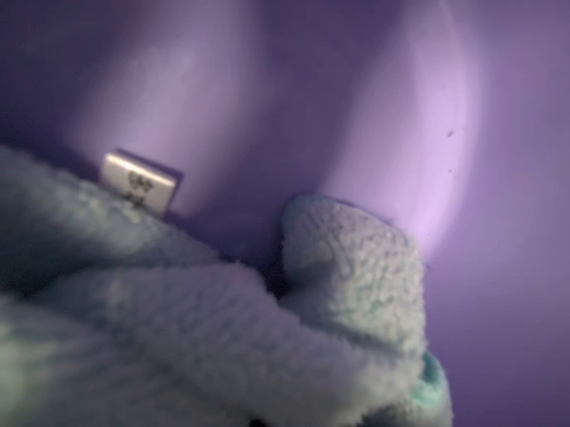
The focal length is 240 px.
[INFO] the small white label at column 138, row 185 est. width: 1 cm.
